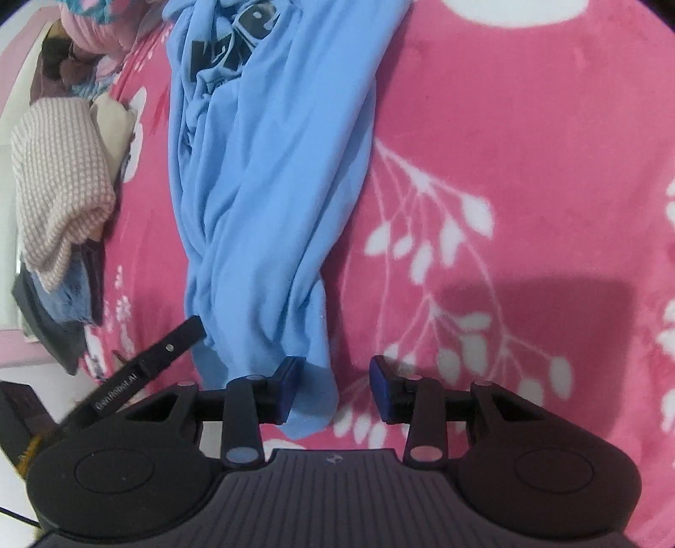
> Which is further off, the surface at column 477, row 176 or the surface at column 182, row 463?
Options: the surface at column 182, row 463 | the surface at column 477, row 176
the surface at column 477, row 176
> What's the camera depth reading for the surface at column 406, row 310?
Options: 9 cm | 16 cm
16 cm
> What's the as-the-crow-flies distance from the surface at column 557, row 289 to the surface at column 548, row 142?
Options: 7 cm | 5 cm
7 cm
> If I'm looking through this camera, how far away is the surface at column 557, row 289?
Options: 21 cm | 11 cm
11 cm
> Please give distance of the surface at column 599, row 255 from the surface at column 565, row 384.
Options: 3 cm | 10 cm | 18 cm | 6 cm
6 cm
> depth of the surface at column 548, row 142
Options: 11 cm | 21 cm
11 cm
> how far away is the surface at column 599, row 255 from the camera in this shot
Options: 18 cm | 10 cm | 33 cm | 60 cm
10 cm
